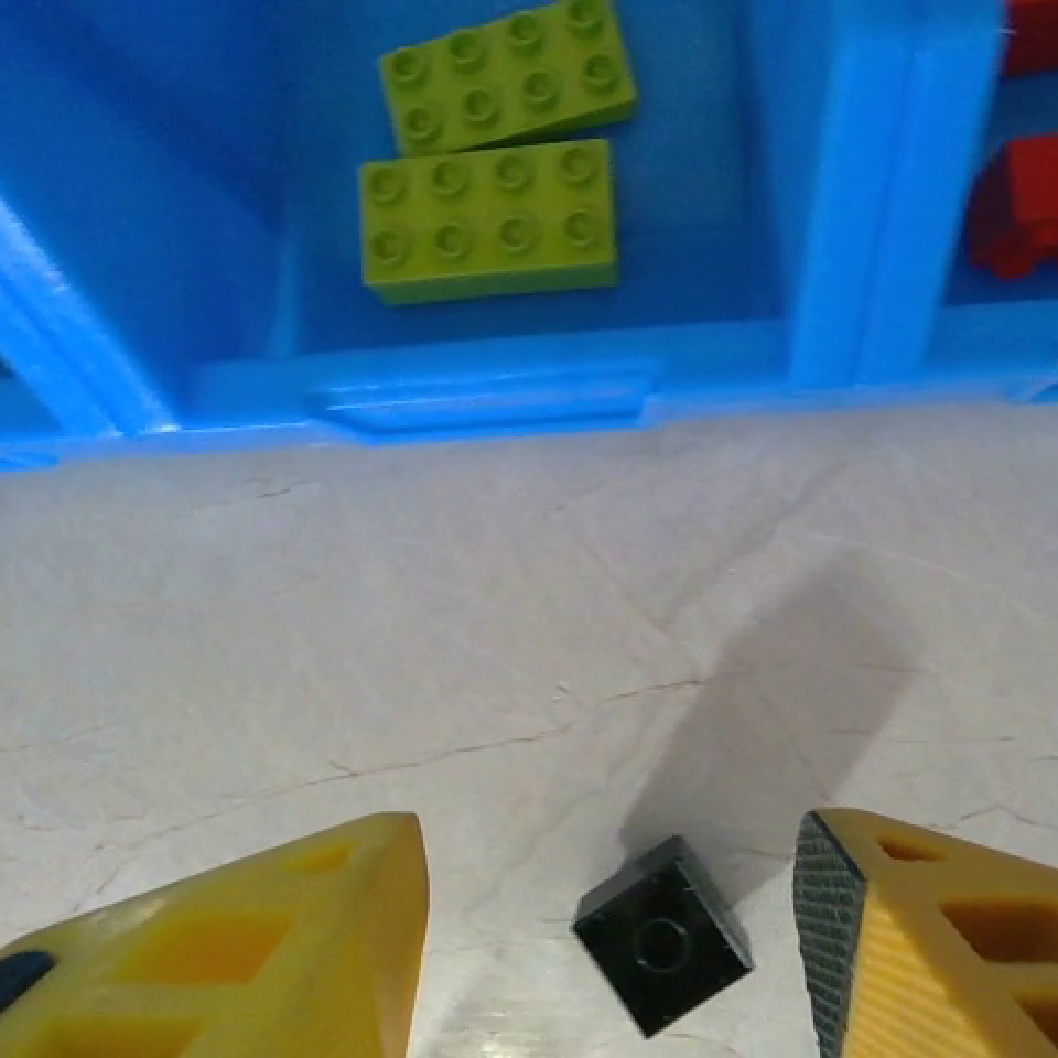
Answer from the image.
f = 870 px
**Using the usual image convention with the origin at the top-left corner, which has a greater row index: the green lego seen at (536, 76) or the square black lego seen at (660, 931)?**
the square black lego

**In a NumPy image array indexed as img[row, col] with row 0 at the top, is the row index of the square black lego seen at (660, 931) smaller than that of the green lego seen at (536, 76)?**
no

